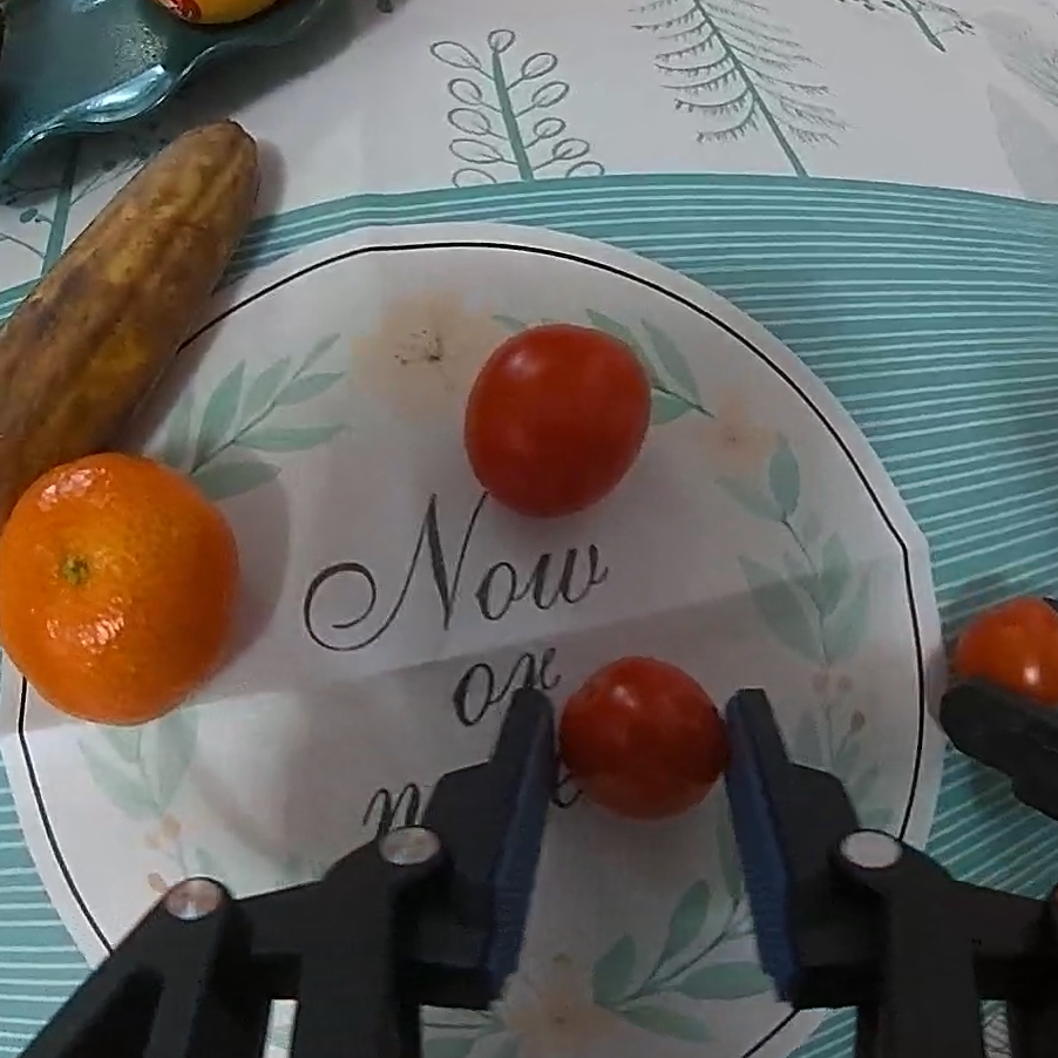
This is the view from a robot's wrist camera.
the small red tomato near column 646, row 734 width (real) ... 0.03 m
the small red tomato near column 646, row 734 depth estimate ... 0.11 m
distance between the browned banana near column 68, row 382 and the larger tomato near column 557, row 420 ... 0.09 m
